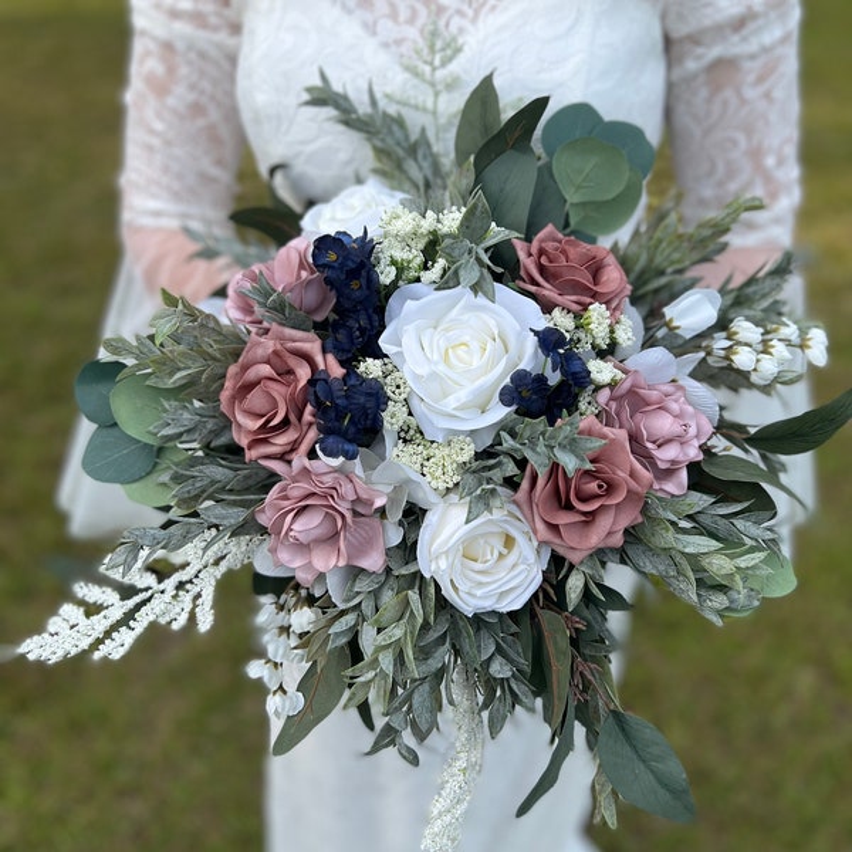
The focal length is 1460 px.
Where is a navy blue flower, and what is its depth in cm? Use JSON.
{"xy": [347, 411], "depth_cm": 75.6}
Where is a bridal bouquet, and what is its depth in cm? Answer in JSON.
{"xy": [453, 442], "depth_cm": 76.7}
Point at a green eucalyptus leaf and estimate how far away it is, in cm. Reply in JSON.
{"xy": [555, 665], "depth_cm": 77.6}
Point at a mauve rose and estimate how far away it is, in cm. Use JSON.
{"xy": [587, 497], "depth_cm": 75.6}
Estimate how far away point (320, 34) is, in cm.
97.6
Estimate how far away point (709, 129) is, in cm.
102.6
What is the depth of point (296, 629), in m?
0.805
